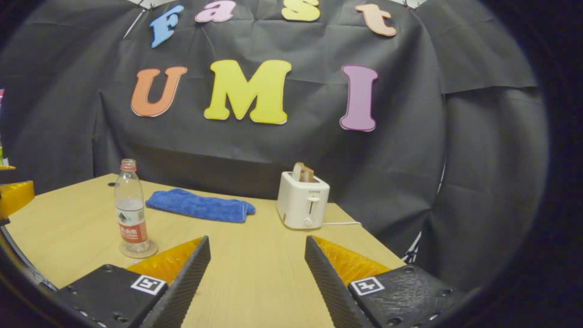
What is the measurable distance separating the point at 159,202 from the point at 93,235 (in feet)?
0.943

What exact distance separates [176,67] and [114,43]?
1.836 ft

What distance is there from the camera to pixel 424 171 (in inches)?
28.45

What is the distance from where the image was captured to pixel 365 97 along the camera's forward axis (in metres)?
0.701

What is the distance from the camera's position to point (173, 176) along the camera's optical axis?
77.9 cm

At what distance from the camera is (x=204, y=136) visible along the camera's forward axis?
753mm

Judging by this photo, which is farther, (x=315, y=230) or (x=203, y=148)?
(x=203, y=148)

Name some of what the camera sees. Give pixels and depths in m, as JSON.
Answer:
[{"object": "bottle", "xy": [130, 215], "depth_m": 0.254}]

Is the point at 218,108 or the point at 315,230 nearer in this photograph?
the point at 315,230

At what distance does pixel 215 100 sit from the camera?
29.24 inches

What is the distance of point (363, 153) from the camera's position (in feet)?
2.467

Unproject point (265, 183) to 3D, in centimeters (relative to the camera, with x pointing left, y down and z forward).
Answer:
(10.4, 8.7, 79.3)

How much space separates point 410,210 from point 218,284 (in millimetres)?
818

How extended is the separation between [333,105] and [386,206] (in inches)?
20.30

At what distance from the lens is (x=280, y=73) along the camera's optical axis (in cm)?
71.7

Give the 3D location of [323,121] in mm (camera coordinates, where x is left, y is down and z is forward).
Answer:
(-126, -180, 732)

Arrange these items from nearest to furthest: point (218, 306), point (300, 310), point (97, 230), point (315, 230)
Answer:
point (218, 306) → point (300, 310) → point (97, 230) → point (315, 230)

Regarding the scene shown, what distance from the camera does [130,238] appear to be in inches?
10.22
